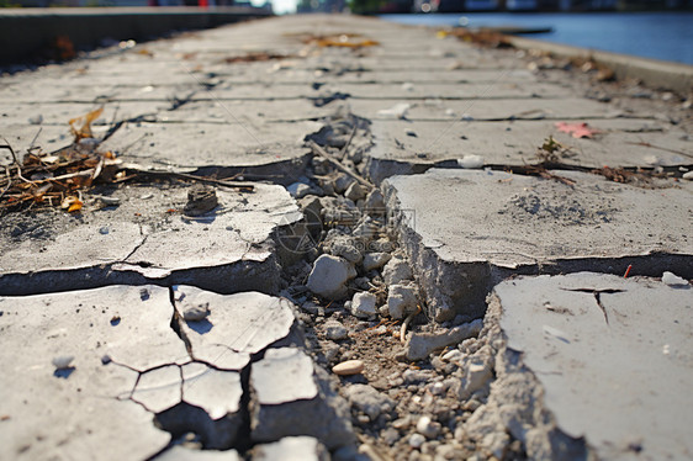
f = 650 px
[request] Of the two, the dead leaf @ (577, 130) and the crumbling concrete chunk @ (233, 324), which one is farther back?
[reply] The dead leaf
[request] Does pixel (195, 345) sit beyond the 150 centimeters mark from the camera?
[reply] No
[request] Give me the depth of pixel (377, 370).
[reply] Approx. 65.9 centimeters
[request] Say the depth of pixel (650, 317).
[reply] Approx. 62.7 centimeters
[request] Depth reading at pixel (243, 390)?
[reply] Approx. 58.0 centimeters
